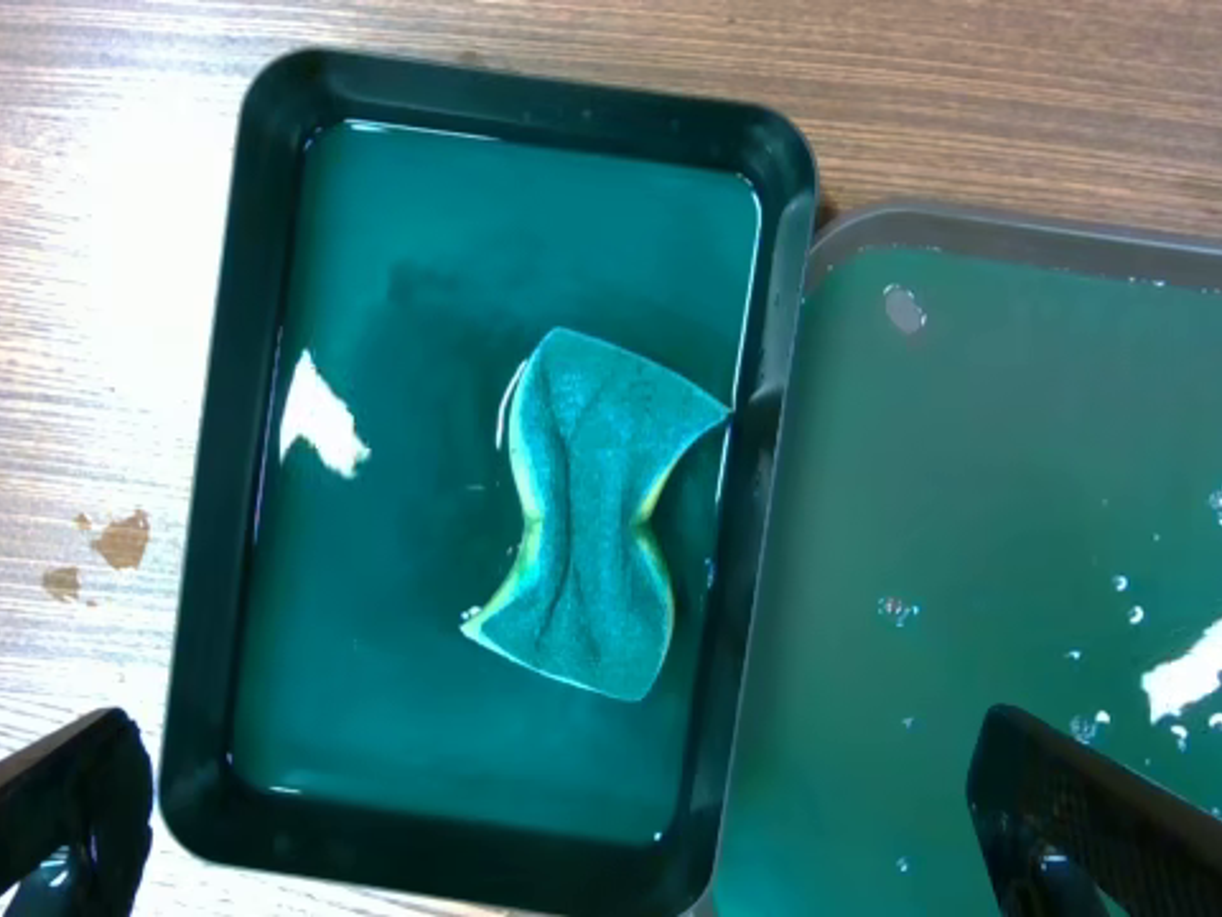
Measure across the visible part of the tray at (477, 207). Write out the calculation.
Actual size ≈ 19.4 cm
Edges: (200, 450), (760, 523)
Size in the image = √((760 − 200)² + (523 − 450)²) = 565 px
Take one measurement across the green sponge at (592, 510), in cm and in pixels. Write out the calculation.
Actual size ≈ 10.9 cm
Edges: (551, 676), (632, 355)
Size in the image = √((632 − 551)² + (676 − 355)²) = 331 px
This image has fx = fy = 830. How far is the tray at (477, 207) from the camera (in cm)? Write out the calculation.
Distance = focal length × actual size / size in the image = 830 × 19.4 / 565 = 28.5 cm
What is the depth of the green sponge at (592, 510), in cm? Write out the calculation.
Distance = focal length × actual size / size in the image = 830 × 10.9 / 331 = 27.3 cm
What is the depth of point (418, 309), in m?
0.303
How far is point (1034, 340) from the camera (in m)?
0.299
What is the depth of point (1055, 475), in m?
0.300
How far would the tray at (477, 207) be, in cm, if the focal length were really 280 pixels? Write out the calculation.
Distance = focal length × actual size / size in the image = 280 × 19.4 / 565 = 9.6 cm
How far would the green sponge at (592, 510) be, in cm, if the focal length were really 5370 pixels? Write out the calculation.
Distance = focal length × actual size / size in the image = 5370 × 10.9 / 331 = 176.8 cm
